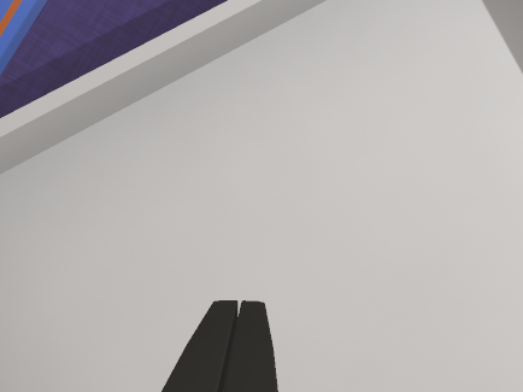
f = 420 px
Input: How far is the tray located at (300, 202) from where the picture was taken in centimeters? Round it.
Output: 15 cm
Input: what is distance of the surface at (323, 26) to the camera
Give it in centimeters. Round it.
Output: 15 cm
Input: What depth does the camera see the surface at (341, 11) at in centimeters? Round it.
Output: 15 cm
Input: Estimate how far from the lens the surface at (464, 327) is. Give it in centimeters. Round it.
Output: 15 cm
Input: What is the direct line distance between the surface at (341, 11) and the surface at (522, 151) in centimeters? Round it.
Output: 8 cm
